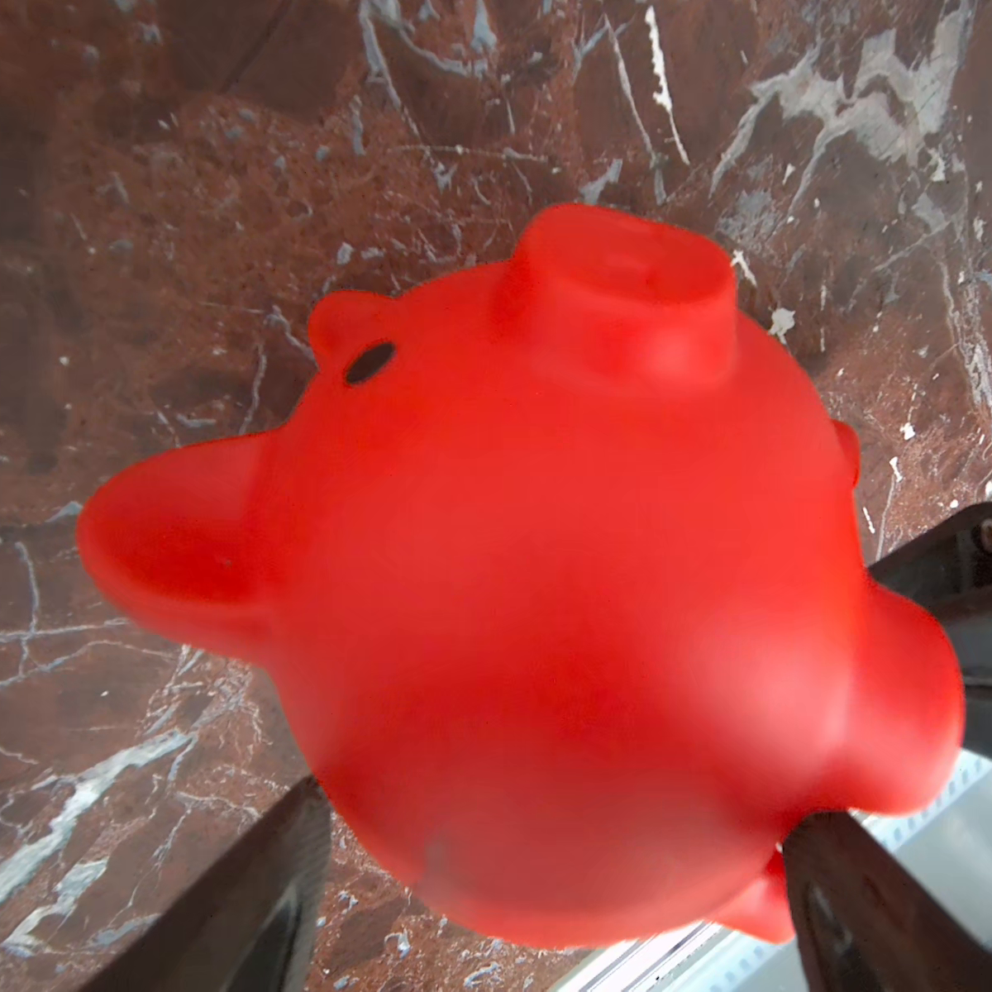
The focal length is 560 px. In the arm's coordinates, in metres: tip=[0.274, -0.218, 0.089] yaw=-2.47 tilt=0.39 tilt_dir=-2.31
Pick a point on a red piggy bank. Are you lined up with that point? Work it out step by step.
Red piggy bank: at (531, 566)
Going straight down, the gripper lands at: (452, 572)
Error right in the picture ≈ -0.006 m (measured parallel to the ground, though from here the point appears right of the landing spot)
Error up in the picture ≈ 0.052 m
Picture right, in the arm's axes = (cos(yaw), sin(yaw)) = (cos(-2.47), sin(-2.47)) = (-0.783, -0.622)
Picture up, in the arm's axes = (-sin(yaw), cos(yaw)) = (0.622, -0.783)
Move = error right × picture right + error up × picture up = -0.006 × (-0.783, -0.622) + 0.052 × (0.622, -0.783) = (0.037, -0.037) m
Target = tip + move = (0.274, -0.218) + (0.037, -0.037) = (0.311, -0.255) m
Distance to move = √(0.037² + (-0.037)²) = 0.052 m
Lined up (within 0.02 m)? 0.052 ≥ 0.02, so no
